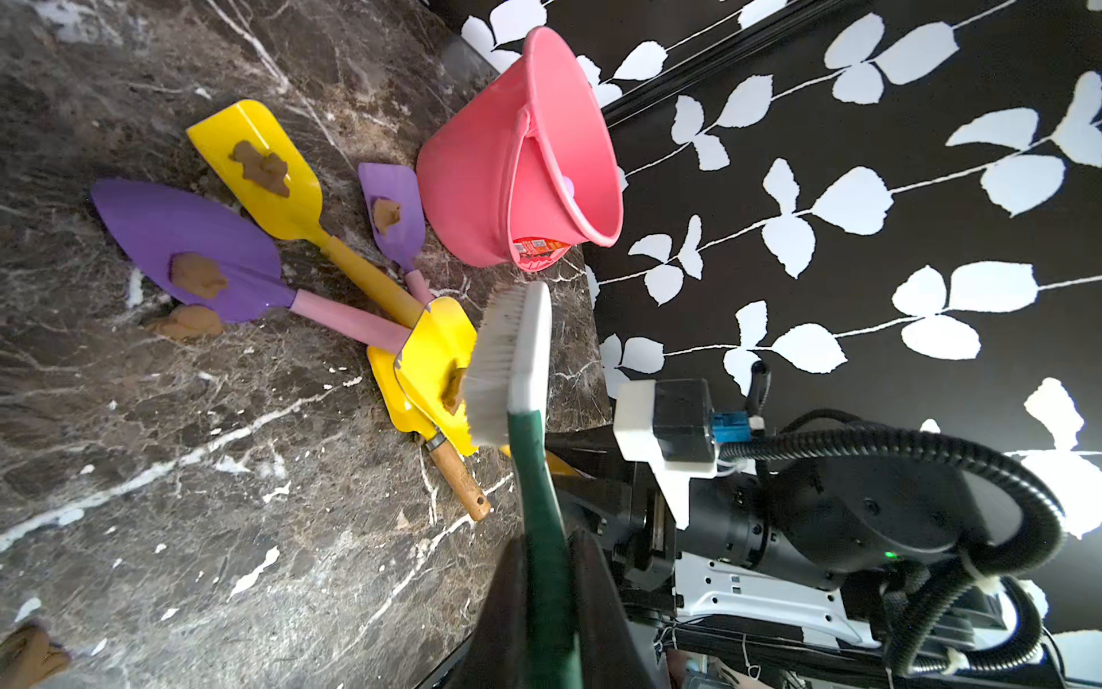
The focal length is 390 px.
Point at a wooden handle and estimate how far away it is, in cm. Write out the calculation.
Location: (449, 463)
Opposite edges: (438, 446), (485, 516)
Size in the image = sqrt((485 - 438)^2 + (516 - 446)^2) = 84 px
Real size: about 7.8 cm
Depth = focal length * real size / size in the image = 390 * 7.8 / 84 = 36.2 cm
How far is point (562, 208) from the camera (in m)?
0.36
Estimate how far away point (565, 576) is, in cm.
8.1
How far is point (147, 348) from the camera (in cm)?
22.7
